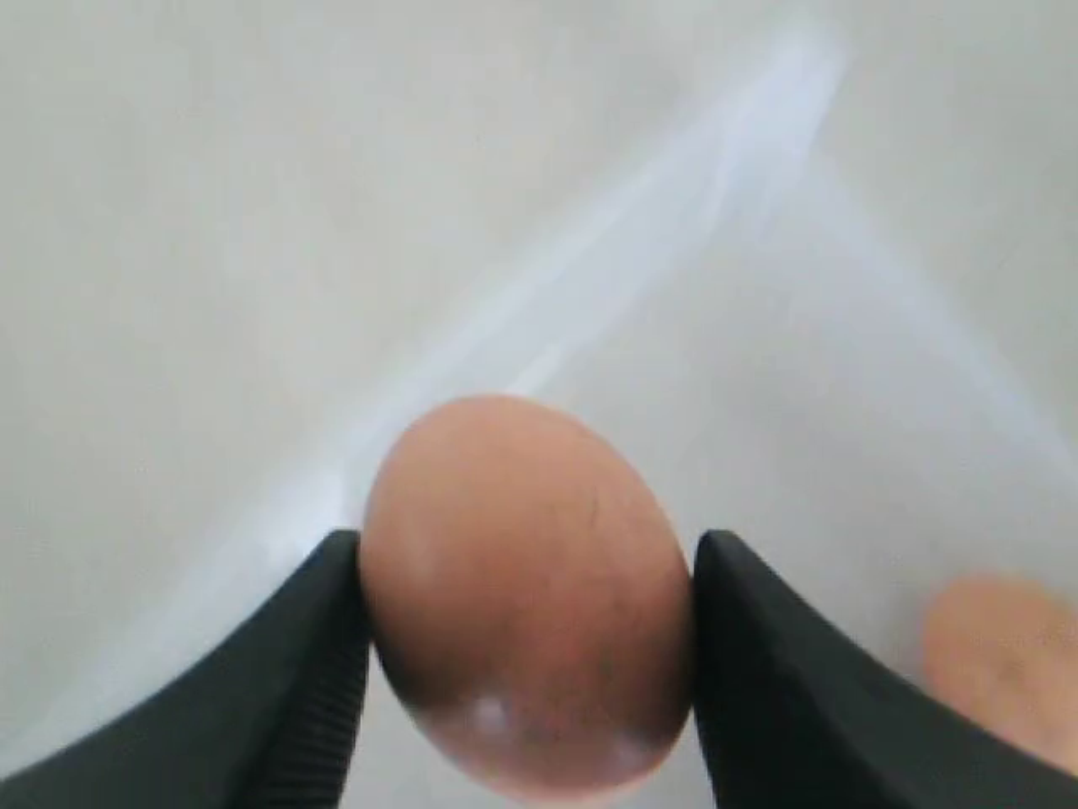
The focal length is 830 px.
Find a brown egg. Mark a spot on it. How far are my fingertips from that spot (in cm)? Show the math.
Where the fingertips would meet: at (532, 590), depth ≈ 12.0 cm
Brown egg: at (526, 573), depth ≈ 9.5 cm
Ahead = object depth - fingertip depth = 9.5 - 12.0 = -2.5 cm
Right of the fingertips ≈ -0.1 cm
Down from the fingertips ≈ -0.9 cm
Straight-line distance = √(ahead² + right² + down²) = √((-2.5)² + (-0.1)² + (-0.9)²) = 2.7 cm
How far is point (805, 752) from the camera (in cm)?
7.9
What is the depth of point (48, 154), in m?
0.343
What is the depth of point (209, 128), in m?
0.330
